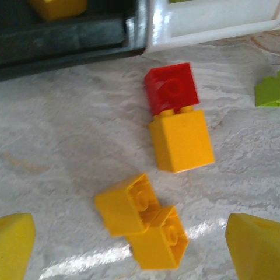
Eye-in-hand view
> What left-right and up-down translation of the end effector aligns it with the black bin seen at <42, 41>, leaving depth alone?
left by 5.3 centimetres, up by 6.7 centimetres
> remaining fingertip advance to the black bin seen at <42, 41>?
7.9 centimetres
